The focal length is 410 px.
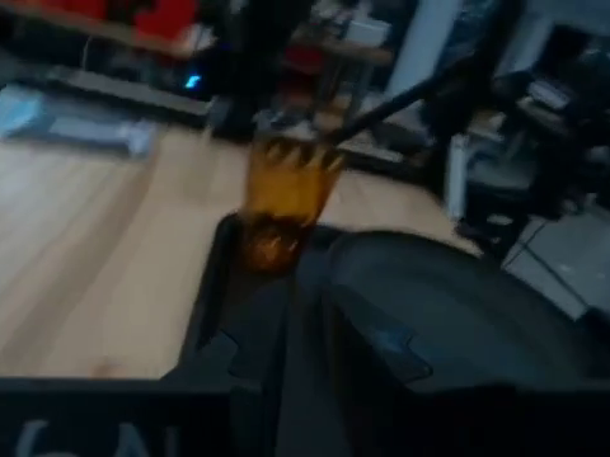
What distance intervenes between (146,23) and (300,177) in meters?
2.043

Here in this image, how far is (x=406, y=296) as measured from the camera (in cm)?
42.9

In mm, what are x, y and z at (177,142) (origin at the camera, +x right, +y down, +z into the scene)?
(-200, -133, 629)

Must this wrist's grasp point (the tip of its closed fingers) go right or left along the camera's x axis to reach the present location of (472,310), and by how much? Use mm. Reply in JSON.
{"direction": "right", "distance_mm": 174}

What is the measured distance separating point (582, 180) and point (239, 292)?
2.367 feet

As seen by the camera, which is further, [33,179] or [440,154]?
[440,154]

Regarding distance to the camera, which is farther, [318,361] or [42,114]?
[42,114]

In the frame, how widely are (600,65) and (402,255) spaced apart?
56.6cm

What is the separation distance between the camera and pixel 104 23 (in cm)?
191.0

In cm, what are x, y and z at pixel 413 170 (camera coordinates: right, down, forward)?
(20.4, -10.9, 79.9)

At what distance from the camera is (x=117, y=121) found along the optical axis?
2.021 ft

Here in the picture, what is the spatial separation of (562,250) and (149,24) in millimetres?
2794

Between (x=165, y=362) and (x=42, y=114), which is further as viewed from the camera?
(x=42, y=114)

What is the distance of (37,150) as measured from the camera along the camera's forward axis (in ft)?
1.533

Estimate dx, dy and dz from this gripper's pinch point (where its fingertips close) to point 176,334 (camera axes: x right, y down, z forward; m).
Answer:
(-0.096, 0.057, 0.181)

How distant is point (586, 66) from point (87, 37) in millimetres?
2832

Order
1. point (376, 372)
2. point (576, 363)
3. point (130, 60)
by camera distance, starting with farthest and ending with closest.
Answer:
point (130, 60), point (576, 363), point (376, 372)

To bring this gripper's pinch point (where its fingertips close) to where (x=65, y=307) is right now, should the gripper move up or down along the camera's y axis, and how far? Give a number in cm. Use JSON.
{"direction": "down", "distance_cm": 3.6}

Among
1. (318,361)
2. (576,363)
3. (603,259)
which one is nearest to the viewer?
(318,361)

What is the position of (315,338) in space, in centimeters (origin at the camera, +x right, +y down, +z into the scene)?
(0.8, 8.9, 33.4)

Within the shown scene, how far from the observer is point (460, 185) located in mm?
719

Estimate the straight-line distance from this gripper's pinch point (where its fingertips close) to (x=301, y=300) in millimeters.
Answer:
267

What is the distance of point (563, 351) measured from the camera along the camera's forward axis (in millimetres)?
398

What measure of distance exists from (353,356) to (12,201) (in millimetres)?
406

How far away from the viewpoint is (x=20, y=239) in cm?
32.4

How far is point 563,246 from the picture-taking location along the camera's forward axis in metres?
2.820

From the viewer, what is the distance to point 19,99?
22.26 inches
